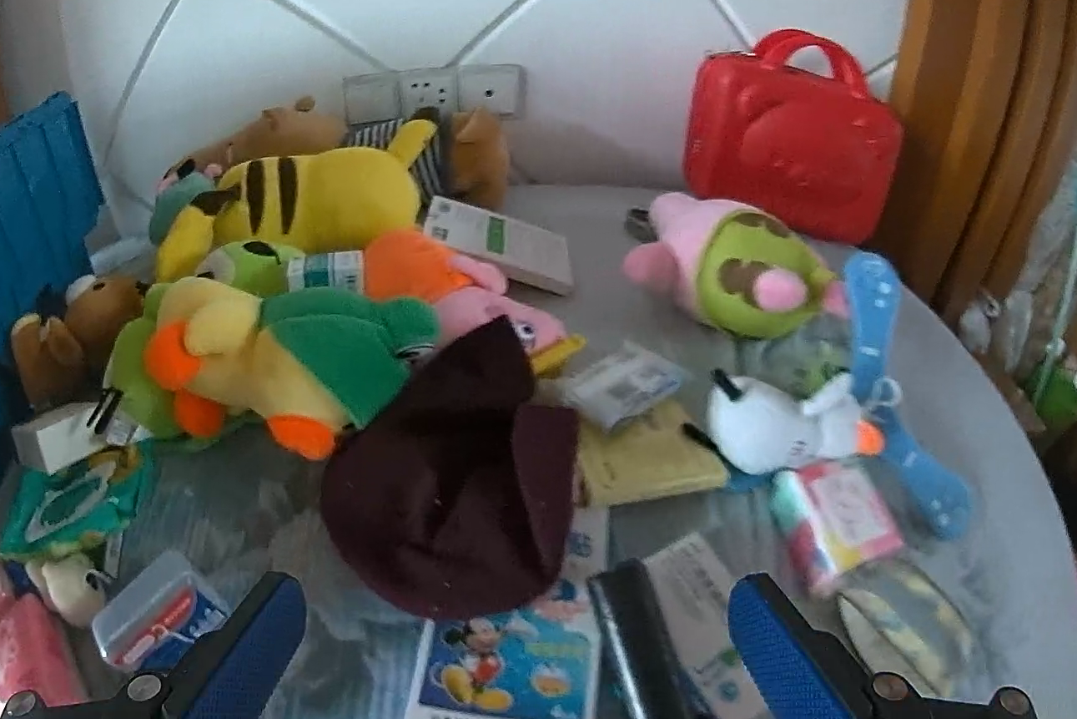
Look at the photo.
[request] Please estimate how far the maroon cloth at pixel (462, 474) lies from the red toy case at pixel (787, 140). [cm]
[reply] 57.5 centimetres
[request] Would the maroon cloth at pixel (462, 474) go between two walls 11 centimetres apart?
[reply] no
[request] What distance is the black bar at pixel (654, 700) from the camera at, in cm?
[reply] 22.8 centimetres
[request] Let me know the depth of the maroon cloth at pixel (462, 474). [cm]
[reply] 30.5 centimetres
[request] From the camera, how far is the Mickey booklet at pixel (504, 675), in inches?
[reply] 10.0 inches
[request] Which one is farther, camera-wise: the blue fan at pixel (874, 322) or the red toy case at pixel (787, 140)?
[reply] the red toy case
